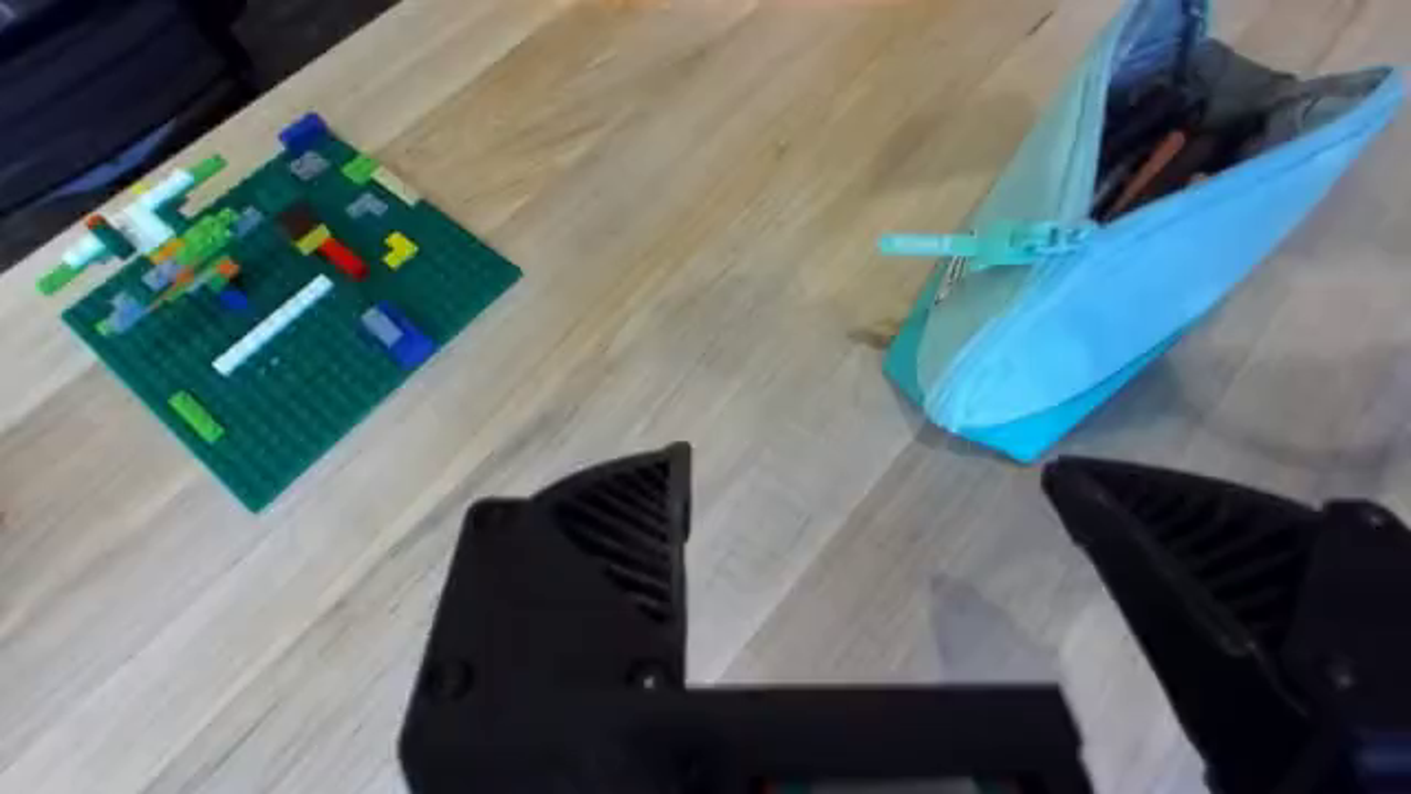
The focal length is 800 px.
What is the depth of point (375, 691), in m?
0.311
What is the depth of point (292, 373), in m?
0.373
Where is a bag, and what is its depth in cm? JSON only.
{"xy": [1125, 276], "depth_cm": 28.6}
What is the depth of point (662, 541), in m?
0.142
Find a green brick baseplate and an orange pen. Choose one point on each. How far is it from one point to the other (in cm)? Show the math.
Green brick baseplate: at (276, 298), depth ≈ 39.0 cm
Orange pen: at (1147, 166), depth ≈ 35.9 cm
Difference in the image plane ≈ 40.9 cm
Depth difference = 39.0 - 35.9 = 3.1 cm
Total distance = sqrt(difference in the image plane^2 + depth difference^2) = sqrt(40.9^2 + 3.1^2) = 41.0 cm
